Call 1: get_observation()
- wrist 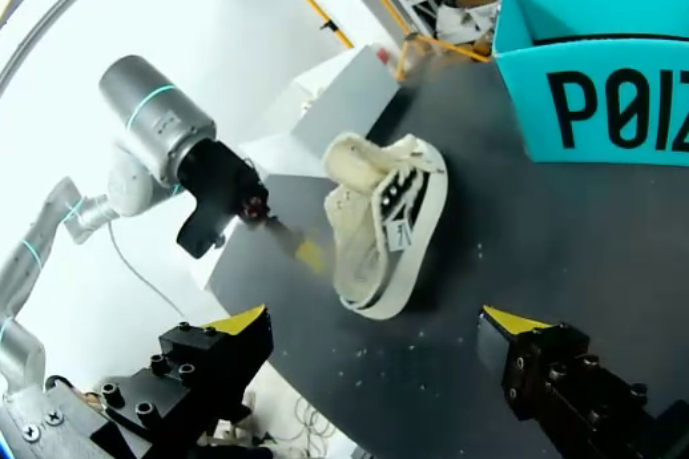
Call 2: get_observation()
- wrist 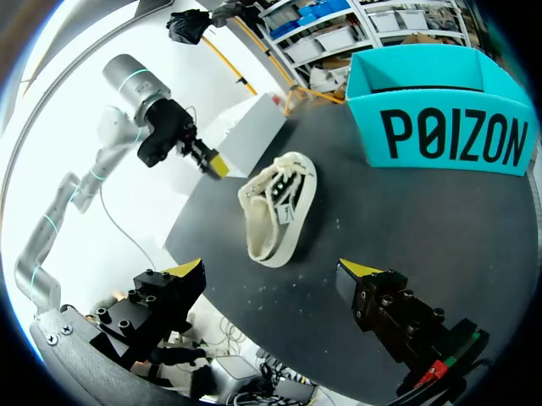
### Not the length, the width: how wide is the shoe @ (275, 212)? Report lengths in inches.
About 5.5 inches

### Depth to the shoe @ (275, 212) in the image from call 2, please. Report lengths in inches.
About 12.0 inches

